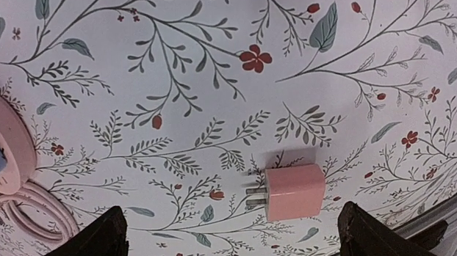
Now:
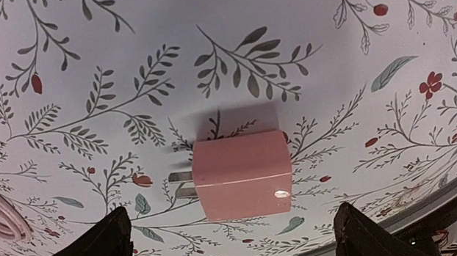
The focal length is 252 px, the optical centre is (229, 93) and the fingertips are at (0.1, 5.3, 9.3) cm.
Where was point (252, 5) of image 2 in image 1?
[314, 93]
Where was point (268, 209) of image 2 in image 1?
[307, 213]
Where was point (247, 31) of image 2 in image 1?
[309, 107]
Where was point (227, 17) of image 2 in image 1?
[300, 98]
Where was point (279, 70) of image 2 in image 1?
[321, 129]
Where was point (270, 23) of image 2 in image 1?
[321, 103]
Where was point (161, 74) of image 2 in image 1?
[255, 127]
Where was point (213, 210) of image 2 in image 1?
[275, 212]
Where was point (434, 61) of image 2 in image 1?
[412, 124]
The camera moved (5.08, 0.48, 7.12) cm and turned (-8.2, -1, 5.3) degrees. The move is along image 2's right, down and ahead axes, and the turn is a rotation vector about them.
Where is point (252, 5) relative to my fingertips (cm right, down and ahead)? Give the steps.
Match in image 1: (314, 93)
Lens distortion: small
With the camera's turn undone = (314, 93) rotated by (8.2, 1, -5.3) degrees = (318, 48)
Parallax in x = 318 - 252 = 66 px
Pixels from centre = 318 - 229 = 89 px
Depth = (focal length · move right - pixels from centre · move ahead) / parallax = (252 · 5.08 - 89 · 7.12) / 66 = (1280.16 - 633.68) / 66 = 646.48 / 66 = 9.8 cm
Right of the camera ≈ 0.9 cm
Down from the camera ≈ -3.6 cm
Offset = (right, down, depth) - fingertips = (0.9, -3.6, 9.8) - (0.1, 5.3, 9.3) = (0.8, -8.9, 0.5) cm
Would closing now pinch that exact spot? no
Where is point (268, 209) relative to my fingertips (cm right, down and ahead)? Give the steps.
Match in image 1: (307, 213)
Lens distortion: too large to triangulate
Depth ≈ 11.1 cm
Right of the camera ≈ 1.9 cm
Down from the camera ≈ 5.6 cm
Offset = (right, down, depth) - fingertips = (1.9, 5.6, 11.1) - (0.1, 5.3, 9.3) = (1.8, 0.3, 1.8) cm
Would closing now pinch that exact spot? maybe
